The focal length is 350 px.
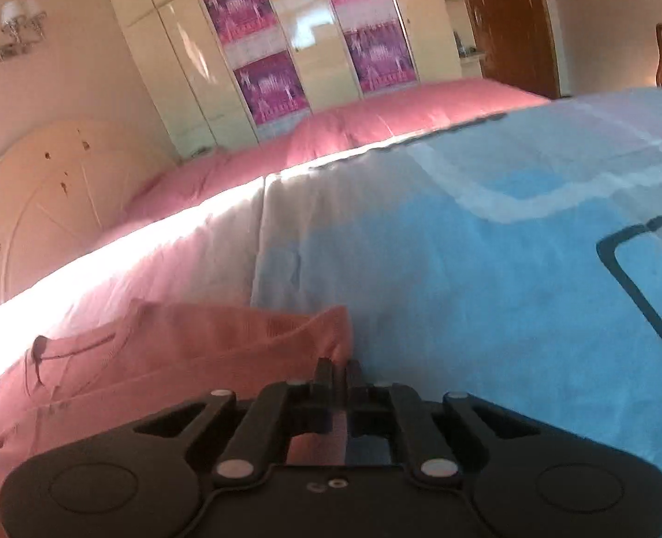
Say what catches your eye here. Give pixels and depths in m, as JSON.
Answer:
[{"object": "bedspread", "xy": [510, 298], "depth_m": 0.148}]

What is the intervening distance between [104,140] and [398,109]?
1392 mm

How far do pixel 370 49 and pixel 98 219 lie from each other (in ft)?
5.955

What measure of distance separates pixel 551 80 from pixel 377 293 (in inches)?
128.70

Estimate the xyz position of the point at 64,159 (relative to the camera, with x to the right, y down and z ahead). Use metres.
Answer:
(-1.116, -0.482, 1.092)

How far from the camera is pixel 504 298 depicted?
149mm

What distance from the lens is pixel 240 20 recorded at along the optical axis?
170.5cm

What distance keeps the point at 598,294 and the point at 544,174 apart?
0.396 ft

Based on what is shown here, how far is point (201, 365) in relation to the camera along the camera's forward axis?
16.1 cm

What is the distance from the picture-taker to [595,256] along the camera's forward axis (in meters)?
0.146

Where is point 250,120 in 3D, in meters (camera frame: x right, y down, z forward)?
(-0.531, -0.983, 2.102)

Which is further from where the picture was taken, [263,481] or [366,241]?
[366,241]

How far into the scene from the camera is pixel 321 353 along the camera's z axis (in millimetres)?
142

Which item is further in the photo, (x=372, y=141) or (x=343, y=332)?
(x=372, y=141)

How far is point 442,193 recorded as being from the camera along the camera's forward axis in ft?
0.760

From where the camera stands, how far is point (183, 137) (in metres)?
2.116

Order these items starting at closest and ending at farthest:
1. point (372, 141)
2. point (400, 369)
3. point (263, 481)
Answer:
point (263, 481)
point (400, 369)
point (372, 141)

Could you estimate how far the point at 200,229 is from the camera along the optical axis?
12.62 inches
